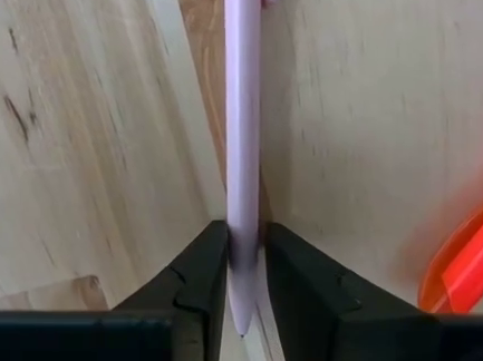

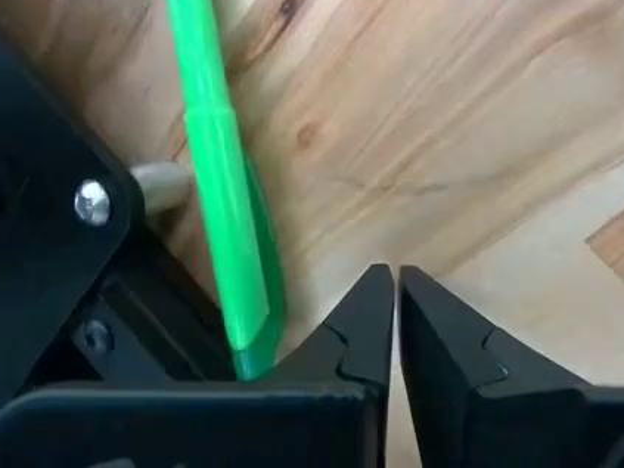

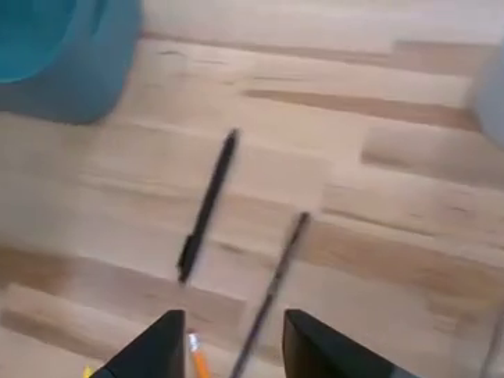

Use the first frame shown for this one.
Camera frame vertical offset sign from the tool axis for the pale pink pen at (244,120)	Up.
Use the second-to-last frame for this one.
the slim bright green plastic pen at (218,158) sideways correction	Left 4 centimetres.
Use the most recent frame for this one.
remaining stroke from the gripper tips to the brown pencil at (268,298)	25 centimetres.
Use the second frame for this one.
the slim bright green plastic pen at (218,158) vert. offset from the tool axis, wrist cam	Up 3 centimetres.
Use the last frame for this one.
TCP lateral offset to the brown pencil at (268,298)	Right 5 centimetres.
